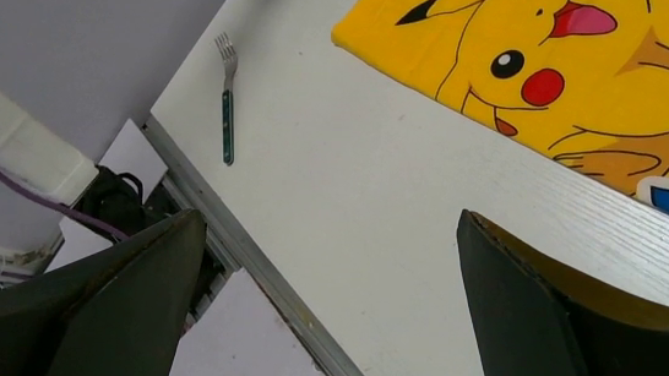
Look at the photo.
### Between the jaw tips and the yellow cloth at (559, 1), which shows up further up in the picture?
the yellow cloth at (559, 1)

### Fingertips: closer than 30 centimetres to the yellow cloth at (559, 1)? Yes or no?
no

